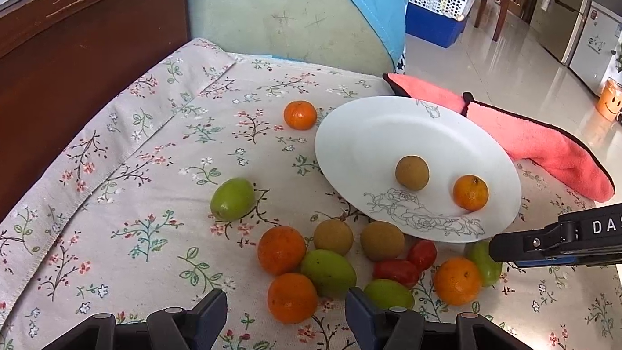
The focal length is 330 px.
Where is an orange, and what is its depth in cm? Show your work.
Position in the image: (300, 114)
Opposite edges: (283, 115), (317, 115)
Apparent size = 317 - 283 = 34 px
Actual size ≈ 3.4 cm
Distance from the camera = focal length × actual size / apparent size = 330 × 3.4 / 34 = 33.0 cm
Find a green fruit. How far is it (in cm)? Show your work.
Position in the image: (233, 198)
Opposite edges: (214, 215), (252, 184)
Apparent size = √((252 - 214)² + (215 - 184)²) = 49 px
Actual size ≈ 3.6 cm
Distance from the camera = focal length × actual size / apparent size = 330 × 3.6 / 49 = 24.2 cm
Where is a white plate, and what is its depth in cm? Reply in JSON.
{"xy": [375, 133], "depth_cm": 31.5}
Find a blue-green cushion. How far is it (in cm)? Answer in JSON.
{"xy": [288, 0], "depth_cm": 37.9}
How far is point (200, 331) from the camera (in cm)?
9.8
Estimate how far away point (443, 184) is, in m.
0.27
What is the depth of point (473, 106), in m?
0.33
